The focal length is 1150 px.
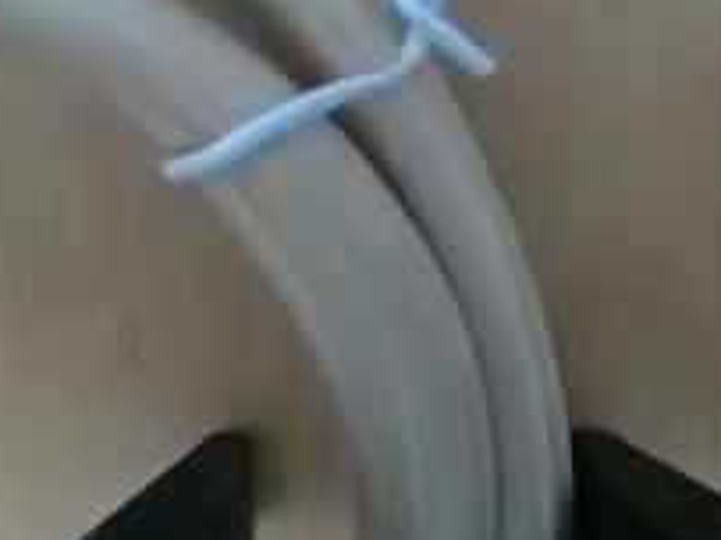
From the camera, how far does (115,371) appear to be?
0.325 feet

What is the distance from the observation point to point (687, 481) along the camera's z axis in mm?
93

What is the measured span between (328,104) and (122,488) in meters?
0.042

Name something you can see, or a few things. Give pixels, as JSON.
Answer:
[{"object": "thin twist tie", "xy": [282, 119]}]

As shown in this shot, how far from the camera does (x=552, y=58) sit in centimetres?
8.7

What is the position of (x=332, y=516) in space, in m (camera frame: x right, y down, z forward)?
(-0.003, 0.022, 0.104)

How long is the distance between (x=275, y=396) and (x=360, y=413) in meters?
0.011

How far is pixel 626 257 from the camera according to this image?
9.4 cm

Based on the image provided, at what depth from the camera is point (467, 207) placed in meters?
0.089

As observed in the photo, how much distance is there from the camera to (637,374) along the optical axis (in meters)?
0.098

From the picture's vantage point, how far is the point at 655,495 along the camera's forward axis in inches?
3.57

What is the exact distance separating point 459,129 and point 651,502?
3.2 cm

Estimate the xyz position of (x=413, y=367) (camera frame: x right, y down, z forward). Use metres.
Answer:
(0.004, 0.008, 0.090)

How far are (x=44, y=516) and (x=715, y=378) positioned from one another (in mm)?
61

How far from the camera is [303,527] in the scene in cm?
10.5
